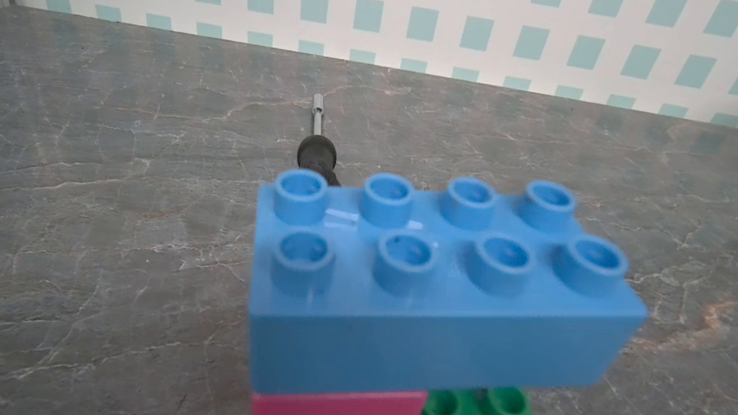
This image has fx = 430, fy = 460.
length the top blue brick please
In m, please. Taking its longest dimension, the top blue brick measures about 0.058 m.
